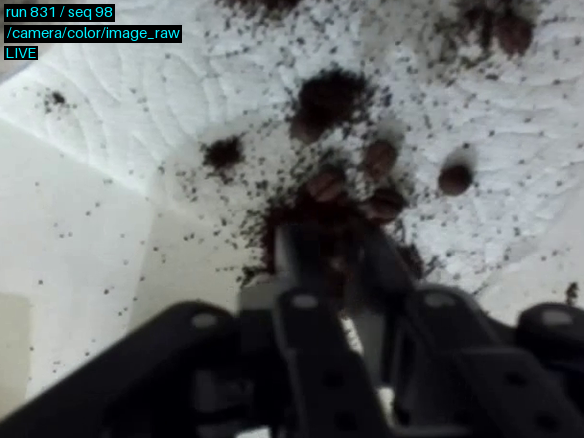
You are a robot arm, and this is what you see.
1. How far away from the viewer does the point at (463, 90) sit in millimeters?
approximately 187mm
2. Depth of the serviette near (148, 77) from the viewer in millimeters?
approximately 188mm
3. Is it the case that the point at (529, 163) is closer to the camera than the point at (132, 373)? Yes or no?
no
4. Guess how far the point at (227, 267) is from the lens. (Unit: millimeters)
approximately 207mm
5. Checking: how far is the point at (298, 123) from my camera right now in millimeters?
approximately 190mm
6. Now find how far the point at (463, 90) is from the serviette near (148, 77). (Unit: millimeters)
approximately 83mm
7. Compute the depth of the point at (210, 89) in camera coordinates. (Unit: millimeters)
approximately 189mm
